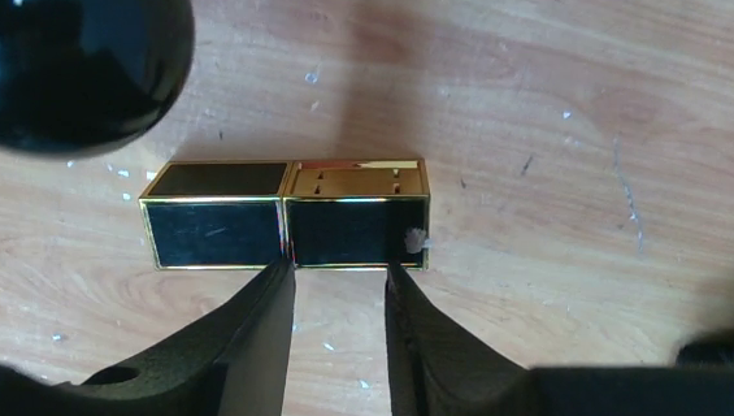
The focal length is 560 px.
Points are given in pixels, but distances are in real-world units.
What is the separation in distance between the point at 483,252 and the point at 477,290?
0.014 m

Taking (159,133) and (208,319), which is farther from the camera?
(159,133)

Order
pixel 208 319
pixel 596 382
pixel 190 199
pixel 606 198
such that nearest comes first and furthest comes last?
1. pixel 596 382
2. pixel 208 319
3. pixel 190 199
4. pixel 606 198

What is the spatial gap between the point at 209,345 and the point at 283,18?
0.087m

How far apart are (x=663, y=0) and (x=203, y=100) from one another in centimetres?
12.0

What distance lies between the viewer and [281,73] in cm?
14.7

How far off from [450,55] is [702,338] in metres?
0.130

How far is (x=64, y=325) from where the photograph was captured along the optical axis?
190 mm

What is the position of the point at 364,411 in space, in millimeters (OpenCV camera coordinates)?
(-1, 75, 207)

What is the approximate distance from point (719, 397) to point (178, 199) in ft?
0.424

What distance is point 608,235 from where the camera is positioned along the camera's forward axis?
6.66 inches

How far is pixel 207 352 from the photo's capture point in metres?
0.085

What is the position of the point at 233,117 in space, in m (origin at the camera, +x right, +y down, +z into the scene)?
(-0.037, -0.025, 0.154)

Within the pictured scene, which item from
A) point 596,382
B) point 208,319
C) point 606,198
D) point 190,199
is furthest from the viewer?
point 606,198

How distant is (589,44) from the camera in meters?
0.142

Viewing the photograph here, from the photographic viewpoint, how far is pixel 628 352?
191 millimetres

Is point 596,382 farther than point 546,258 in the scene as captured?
No

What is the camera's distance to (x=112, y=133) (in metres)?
0.061

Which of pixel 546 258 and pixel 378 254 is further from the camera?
pixel 546 258

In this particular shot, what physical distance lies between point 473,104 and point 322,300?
79 millimetres

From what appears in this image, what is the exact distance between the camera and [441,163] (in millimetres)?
159

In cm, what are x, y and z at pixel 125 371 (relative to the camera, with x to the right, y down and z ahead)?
(-3.3, 2.2, 7.6)

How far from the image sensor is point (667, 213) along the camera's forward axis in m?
0.165
